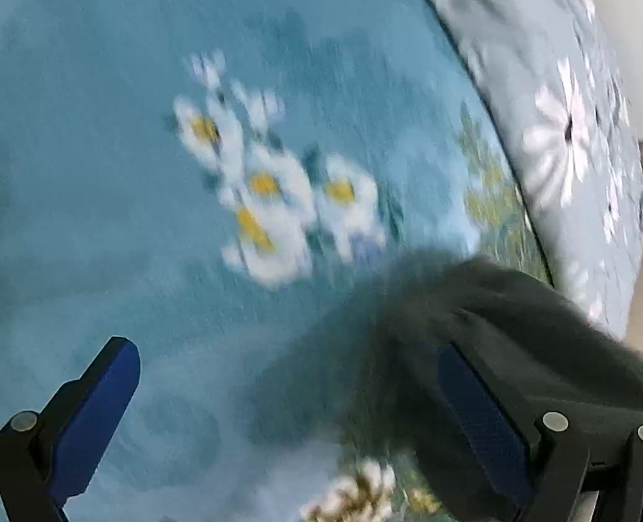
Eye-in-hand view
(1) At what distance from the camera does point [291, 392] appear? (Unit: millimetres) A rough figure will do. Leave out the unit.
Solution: 305
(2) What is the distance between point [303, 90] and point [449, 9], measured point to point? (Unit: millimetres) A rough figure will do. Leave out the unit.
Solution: 275
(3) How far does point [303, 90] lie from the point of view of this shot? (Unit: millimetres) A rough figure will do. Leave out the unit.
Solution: 292
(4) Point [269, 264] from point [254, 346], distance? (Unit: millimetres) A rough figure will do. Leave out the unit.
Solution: 63
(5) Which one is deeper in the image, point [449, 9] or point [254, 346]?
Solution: point [449, 9]
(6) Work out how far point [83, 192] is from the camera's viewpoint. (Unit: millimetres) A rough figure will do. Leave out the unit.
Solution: 200
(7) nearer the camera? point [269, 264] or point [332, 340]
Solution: point [269, 264]
